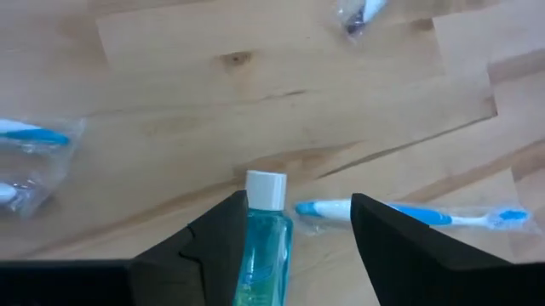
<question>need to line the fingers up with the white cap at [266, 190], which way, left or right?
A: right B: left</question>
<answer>B</answer>
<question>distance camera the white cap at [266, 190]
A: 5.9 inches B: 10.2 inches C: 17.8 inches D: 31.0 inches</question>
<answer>A</answer>
